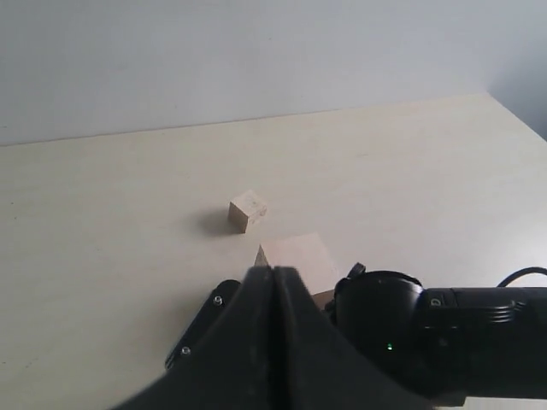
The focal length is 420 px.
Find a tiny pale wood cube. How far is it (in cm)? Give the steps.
Pixel: (248, 209)
Edge pixels: (232, 223), (258, 197)
Apparent size = sqrt((258 - 232)^2 + (223 - 197)^2) = 37 px
Physical size: about 5.4 cm
Depth = focal length * physical size / apparent size = 420 * 5.4 / 37 = 61.3 cm
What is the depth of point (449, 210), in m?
0.734
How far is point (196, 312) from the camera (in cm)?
51.8
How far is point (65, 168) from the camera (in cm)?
63.9
